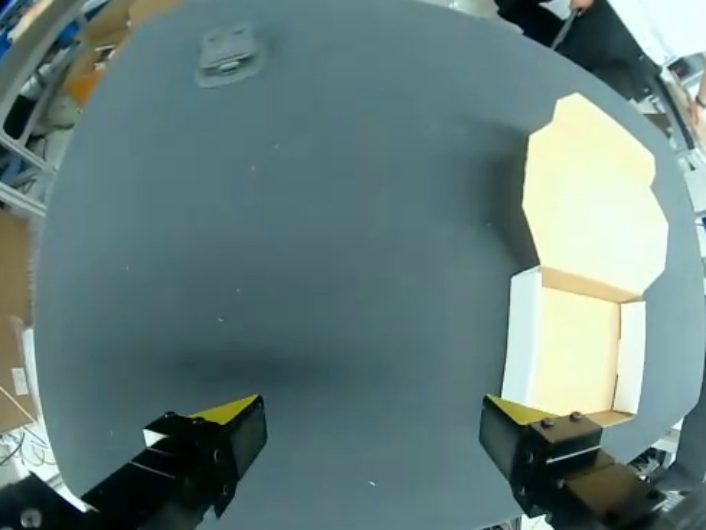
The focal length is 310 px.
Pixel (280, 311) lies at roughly 227 millimeters from the camera.
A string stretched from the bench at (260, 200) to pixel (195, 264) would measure 74 millimeters.
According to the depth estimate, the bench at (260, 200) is 241 millimeters from the camera.
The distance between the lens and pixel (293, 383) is 217 millimeters.
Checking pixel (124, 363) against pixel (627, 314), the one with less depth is pixel (124, 363).
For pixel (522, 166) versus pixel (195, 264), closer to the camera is pixel (195, 264).
